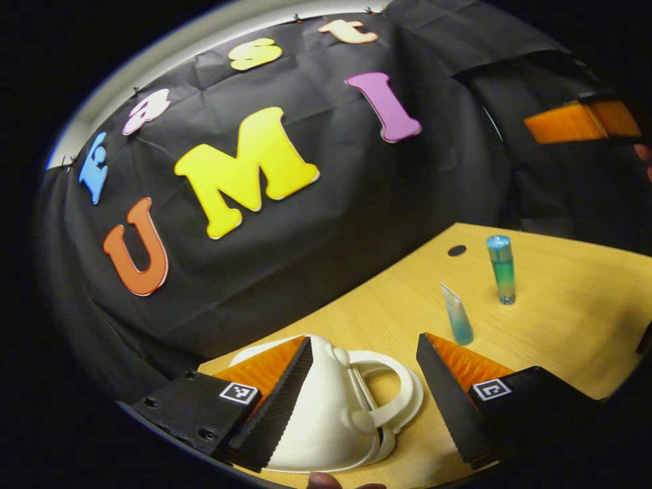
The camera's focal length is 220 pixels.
Along the viewing direction, how far away is the seemingly pale blue tube at pixel x=456, y=314 (meters)? ~0.221 m
Tell me which of point x=390, y=229 and point x=433, y=378 is more distant from the lens. point x=390, y=229
How far does point x=295, y=121 lie from the point of view of this shot (meters)? ~0.543 m
In this picture, how far from the camera is point x=260, y=214 (meters)? ~0.574 m
Could you estimate how far point x=283, y=246 is from the camera (meters)? ~0.594 m
Estimate the true distance between point x=295, y=121 and the seemingly pale blue tube at pixel x=456, y=314. [meters] ~0.657 m
